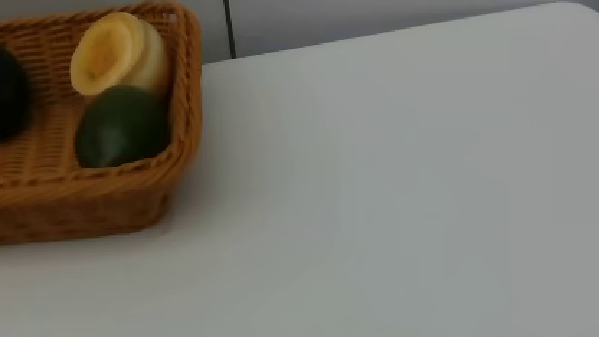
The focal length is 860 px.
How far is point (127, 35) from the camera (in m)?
0.569
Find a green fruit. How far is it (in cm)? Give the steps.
Location: (123, 128)
Endpoints: (76, 136), (165, 113)
Span in the image = √((165 - 76)² + (136 - 113)²) = 92 px
Physical span ≈ 5.7 cm
Distance = focal length × physical span / span in the image = 860 × 5.7 / 92 = 53.3 cm
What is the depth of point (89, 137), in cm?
52.4
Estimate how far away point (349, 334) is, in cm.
47.2
